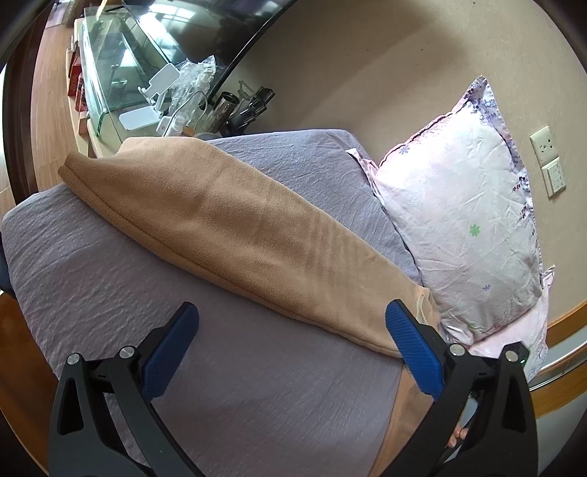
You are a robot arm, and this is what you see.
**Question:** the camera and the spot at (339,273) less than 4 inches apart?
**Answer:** No

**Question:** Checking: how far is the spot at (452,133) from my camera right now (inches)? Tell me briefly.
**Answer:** Seen from the camera, the spot at (452,133) lies at a depth of 11.8 inches.

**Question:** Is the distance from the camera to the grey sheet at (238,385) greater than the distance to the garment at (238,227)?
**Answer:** No

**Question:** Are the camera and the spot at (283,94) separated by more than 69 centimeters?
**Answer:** No

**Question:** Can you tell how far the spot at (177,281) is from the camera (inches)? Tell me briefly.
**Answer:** The distance from the camera to the spot at (177,281) is 4.1 inches.

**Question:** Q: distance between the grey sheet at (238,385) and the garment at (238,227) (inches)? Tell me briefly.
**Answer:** The estimated distance from the garment at (238,227) to the grey sheet at (238,385) is 3.6 inches.

